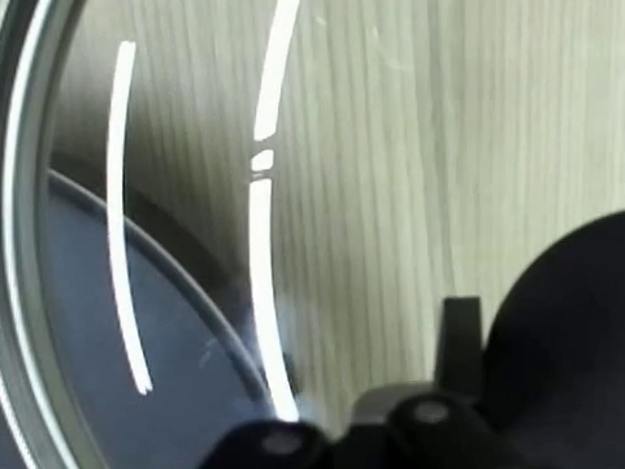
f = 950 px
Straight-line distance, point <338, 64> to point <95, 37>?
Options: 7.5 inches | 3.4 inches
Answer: 3.4 inches
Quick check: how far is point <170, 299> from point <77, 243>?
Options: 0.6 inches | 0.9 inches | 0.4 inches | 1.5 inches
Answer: 1.5 inches
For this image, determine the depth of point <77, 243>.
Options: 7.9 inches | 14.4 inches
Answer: 14.4 inches
